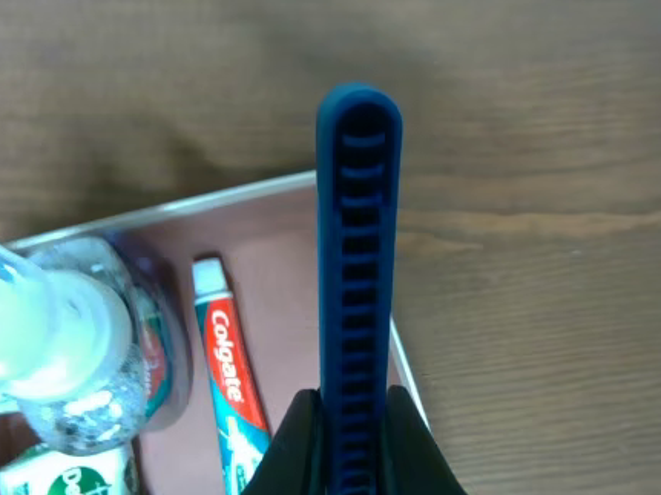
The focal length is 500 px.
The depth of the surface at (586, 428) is 11.5 inches.
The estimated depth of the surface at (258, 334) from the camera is 11.2 inches.
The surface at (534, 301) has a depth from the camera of 12.2 inches.
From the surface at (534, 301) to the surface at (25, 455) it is 11.3 inches.
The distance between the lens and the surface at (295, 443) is 2.8 inches.
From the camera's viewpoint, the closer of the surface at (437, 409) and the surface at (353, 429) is the surface at (353, 429).
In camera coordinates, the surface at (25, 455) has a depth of 9.3 inches.
